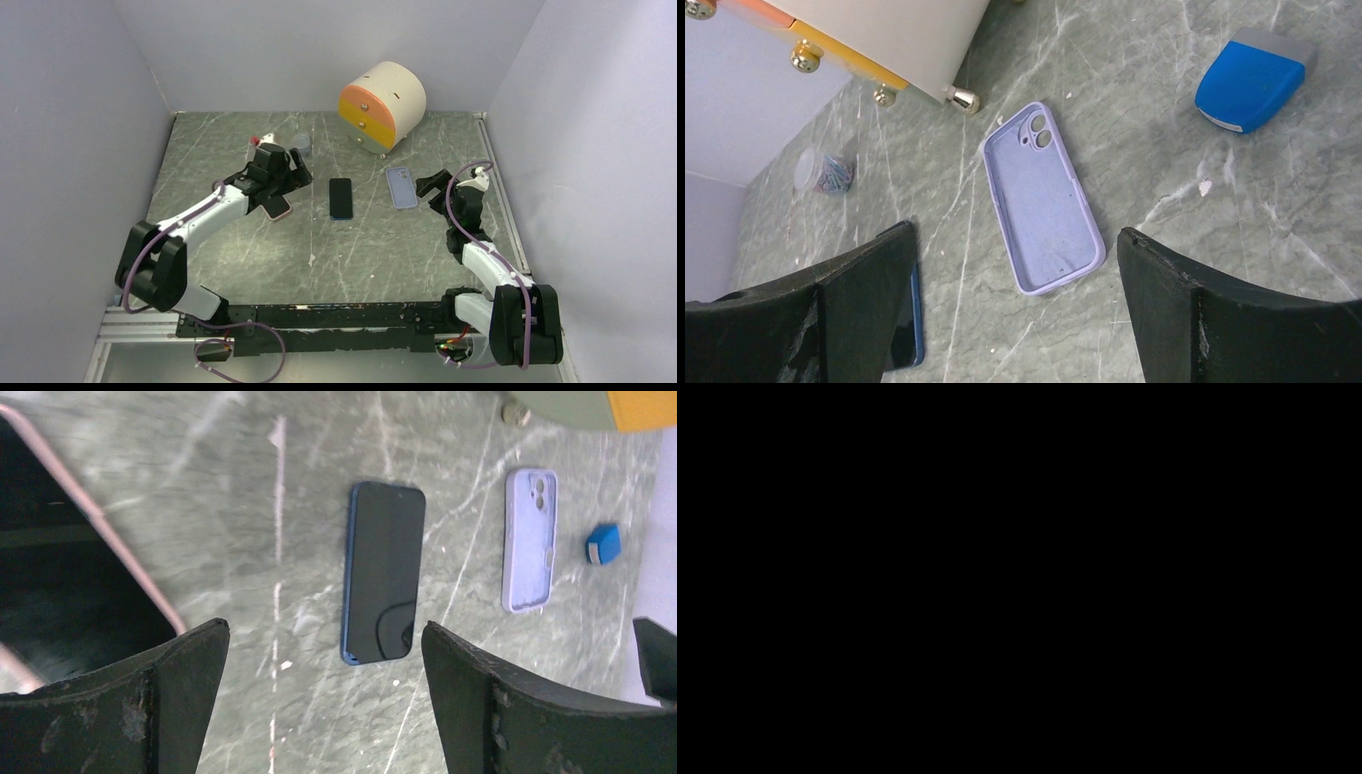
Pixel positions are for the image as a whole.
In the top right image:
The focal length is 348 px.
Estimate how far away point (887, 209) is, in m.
0.420
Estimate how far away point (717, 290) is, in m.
0.720
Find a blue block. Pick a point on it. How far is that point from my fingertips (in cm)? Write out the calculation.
Where the fingertips would meet: at (1016, 233), depth: about 14.9 cm
Blue block: at (1250, 84), depth: about 19.1 cm
Forward = object depth - fingertip depth = 19.1 - 14.9 = 4.2 cm
Right of the fingertips: about 12.9 cm
Down from the fingertips: about -7.8 cm
Total distance = sqrt(forward^2 + right^2 + down^2) = sqrt(4.2^2 + 12.9^2 + (-7.8)^2) = 15.6 cm
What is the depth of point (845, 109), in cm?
56.1
